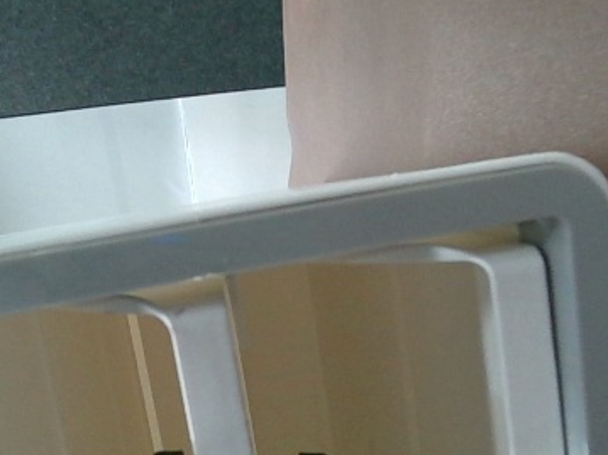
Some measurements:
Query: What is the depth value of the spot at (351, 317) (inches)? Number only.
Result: 6.4
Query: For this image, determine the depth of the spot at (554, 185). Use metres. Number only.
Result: 0.133
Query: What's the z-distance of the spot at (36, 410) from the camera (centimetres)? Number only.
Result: 15.8
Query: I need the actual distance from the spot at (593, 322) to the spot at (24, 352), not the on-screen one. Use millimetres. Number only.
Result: 130
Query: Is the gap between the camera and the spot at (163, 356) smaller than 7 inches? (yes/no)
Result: Yes.
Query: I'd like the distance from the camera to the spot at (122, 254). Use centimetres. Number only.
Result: 11.8
